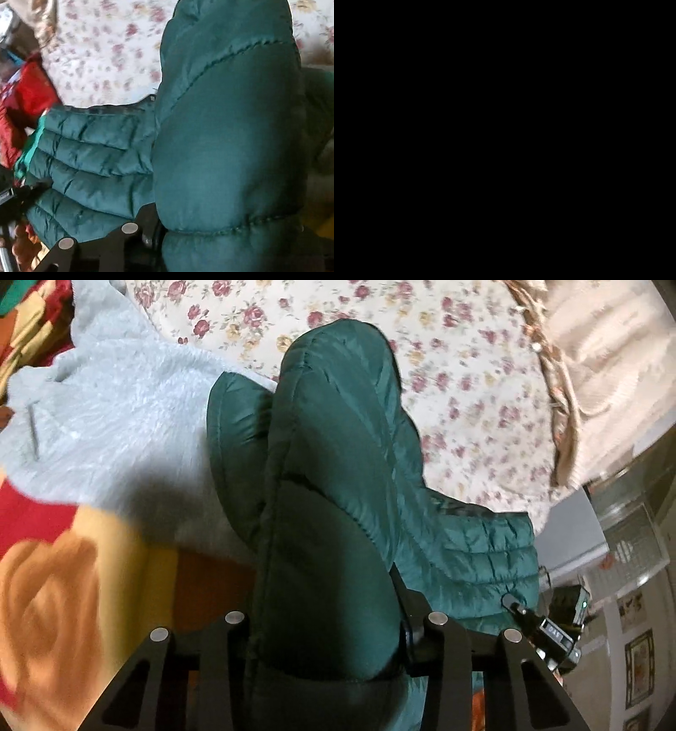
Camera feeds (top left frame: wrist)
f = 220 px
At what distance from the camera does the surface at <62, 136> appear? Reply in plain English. About 369 millimetres from the camera.
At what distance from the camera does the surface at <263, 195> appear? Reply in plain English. About 57 millimetres from the camera.
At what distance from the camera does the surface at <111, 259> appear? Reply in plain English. About 67 millimetres from the camera.
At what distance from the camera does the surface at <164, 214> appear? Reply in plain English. About 82 millimetres from the camera.
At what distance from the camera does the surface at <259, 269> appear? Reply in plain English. About 52 millimetres from the camera.
